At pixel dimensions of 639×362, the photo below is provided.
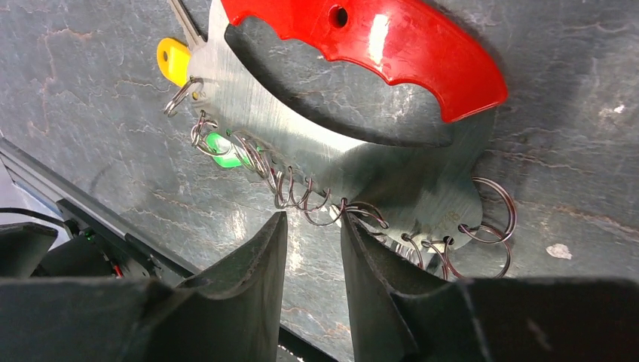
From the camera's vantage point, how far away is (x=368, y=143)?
132 mm

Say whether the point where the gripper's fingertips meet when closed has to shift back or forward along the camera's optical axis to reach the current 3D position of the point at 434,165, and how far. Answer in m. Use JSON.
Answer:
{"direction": "back", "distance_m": 0.027}

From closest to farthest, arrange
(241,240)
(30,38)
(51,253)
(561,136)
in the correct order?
1. (561,136)
2. (241,240)
3. (30,38)
4. (51,253)

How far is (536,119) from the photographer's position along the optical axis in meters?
0.099

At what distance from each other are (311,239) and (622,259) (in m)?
0.129

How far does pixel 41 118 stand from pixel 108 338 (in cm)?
42.4

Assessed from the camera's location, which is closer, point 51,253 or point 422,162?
point 422,162

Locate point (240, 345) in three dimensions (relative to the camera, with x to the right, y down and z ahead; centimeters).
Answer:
(-1.5, 3.0, 6.0)

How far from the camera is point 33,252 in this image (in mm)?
155

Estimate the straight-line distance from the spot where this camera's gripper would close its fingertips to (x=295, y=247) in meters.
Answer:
0.051

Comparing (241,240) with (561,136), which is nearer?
(561,136)

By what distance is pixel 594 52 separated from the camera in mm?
85

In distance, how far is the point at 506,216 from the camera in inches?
4.60

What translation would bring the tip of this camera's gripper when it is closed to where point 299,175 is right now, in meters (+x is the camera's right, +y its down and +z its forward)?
(-0.007, -0.021, 0.011)

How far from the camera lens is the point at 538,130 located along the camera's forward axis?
0.327 feet

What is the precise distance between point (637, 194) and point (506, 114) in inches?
1.67

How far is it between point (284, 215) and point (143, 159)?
0.540 feet

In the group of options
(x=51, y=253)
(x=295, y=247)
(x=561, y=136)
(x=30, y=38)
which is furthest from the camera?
(x=51, y=253)

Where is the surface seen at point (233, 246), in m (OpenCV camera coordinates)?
(-0.061, 0.047, 0.234)

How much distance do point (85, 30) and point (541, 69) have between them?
0.264 metres

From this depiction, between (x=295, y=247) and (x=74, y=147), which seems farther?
(x=74, y=147)

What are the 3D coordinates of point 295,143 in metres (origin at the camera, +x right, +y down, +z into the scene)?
(-0.011, -0.018, 0.151)

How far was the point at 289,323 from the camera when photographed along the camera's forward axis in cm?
23.9

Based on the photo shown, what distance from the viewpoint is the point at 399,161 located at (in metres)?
0.129

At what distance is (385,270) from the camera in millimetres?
83

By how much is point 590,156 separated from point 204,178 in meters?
0.198

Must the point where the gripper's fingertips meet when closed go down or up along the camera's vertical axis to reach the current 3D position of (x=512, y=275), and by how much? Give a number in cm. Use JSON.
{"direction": "down", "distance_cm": 1.9}
